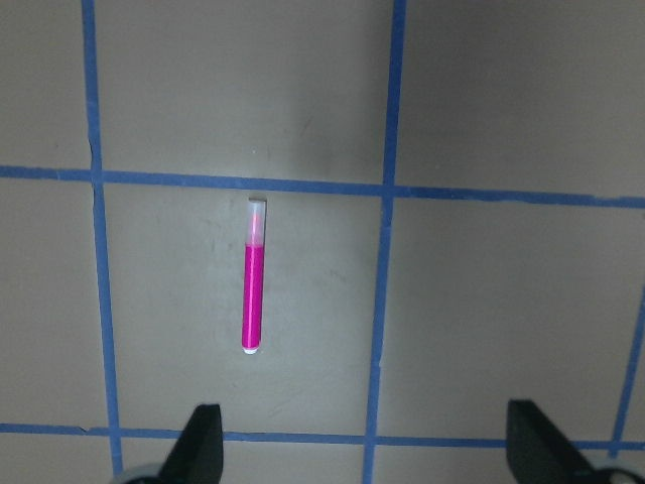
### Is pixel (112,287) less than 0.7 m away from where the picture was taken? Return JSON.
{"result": true}

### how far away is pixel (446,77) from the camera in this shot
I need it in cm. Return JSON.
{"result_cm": 35.4}

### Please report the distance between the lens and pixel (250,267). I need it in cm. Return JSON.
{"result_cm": 38.1}

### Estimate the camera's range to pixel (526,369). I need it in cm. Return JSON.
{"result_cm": 41.0}

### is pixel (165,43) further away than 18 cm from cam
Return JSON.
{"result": true}

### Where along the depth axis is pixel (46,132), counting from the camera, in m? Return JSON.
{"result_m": 0.360}

